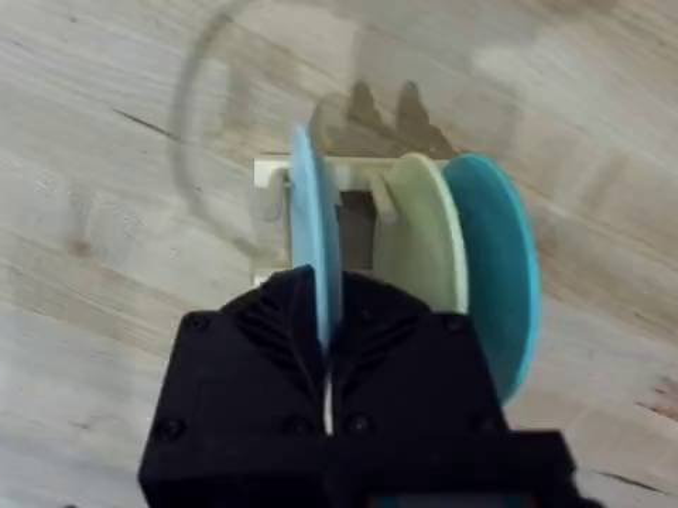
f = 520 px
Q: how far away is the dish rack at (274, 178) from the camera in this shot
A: Around 10.4 in.
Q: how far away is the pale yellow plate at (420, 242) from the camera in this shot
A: Around 8.9 in.
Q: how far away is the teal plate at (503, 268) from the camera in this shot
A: Around 7.9 in.
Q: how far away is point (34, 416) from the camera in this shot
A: Around 13.3 in.
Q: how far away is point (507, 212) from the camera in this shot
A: Around 8.0 in.
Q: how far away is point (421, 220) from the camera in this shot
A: Around 8.8 in.
